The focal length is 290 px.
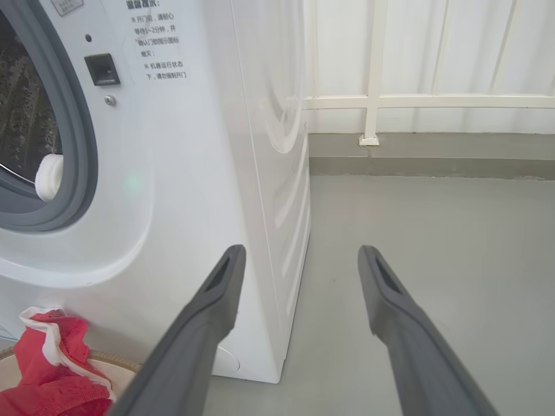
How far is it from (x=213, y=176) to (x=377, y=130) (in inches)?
44.35

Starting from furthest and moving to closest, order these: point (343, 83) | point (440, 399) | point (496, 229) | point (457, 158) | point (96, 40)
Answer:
1. point (343, 83)
2. point (457, 158)
3. point (496, 229)
4. point (96, 40)
5. point (440, 399)

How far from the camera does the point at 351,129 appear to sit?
3.895 feet

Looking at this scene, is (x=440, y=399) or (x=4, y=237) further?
(x=4, y=237)

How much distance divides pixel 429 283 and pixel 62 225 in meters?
0.656

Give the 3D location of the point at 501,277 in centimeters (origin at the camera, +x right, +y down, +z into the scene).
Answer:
(50.1, 15.3, 58.9)

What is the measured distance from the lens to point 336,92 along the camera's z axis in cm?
111.9

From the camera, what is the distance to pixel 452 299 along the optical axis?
0.554 meters

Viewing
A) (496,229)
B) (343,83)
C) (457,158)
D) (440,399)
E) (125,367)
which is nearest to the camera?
(440,399)

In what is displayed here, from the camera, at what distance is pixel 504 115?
1.083 meters

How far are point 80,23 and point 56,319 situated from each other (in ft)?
1.251

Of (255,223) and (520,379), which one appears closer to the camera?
(255,223)

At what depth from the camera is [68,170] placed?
0.283 m

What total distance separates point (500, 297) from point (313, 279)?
39.4 cm

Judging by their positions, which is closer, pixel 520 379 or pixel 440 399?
pixel 440 399

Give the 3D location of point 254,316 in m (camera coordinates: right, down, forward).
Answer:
(-0.028, 0.129, 0.330)

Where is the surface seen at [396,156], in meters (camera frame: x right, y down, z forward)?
(0.423, -0.185, 1.005)

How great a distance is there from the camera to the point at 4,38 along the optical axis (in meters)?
0.546

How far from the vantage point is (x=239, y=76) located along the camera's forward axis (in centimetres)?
23.5

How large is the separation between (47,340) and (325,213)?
0.693m

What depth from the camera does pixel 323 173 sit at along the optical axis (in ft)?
3.555

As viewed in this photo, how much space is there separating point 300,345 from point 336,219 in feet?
1.376

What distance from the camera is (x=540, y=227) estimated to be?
71.5 cm
